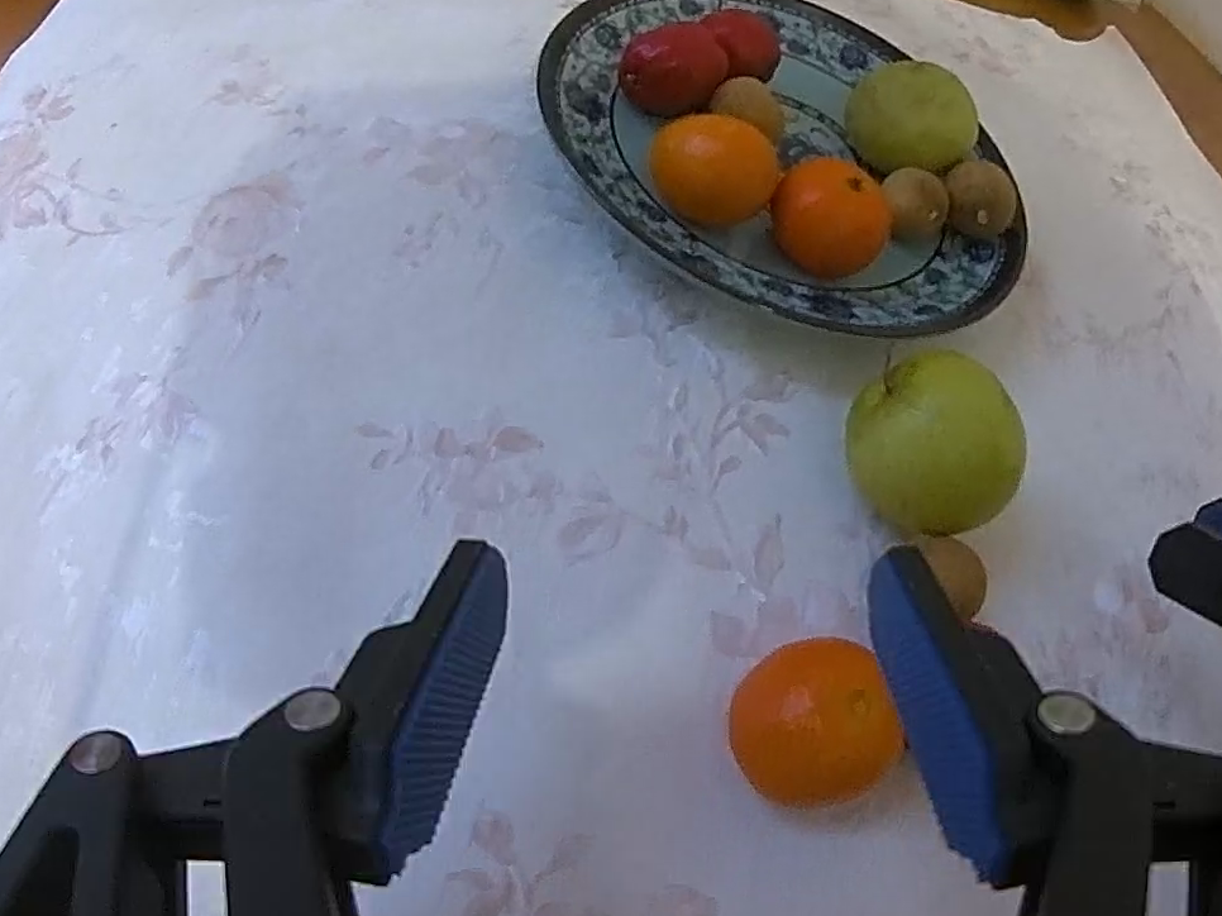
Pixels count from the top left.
Query: Suppose the lens faces south horizontally: is the orange near (x=816, y=731) more to the east or west of the image centre?
[1] east
[2] west
Result: [2] west
Query: Subtracting the camera distance of the kiwi near (x=978, y=189) from that of the orange near (x=816, y=731), is the result positive or negative?
[1] negative
[2] positive
Result: [1] negative
Query: Which way must the camera pan, right or left, for the green fruit near (x=936, y=434) to arrive at the middle of the frame?
[1] right
[2] left
Result: [1] right
Query: Which of the orange near (x=816, y=731) or the kiwi near (x=978, y=189) could the wrist camera touch with a shorter straight move?
[1] the kiwi
[2] the orange
Result: [2] the orange
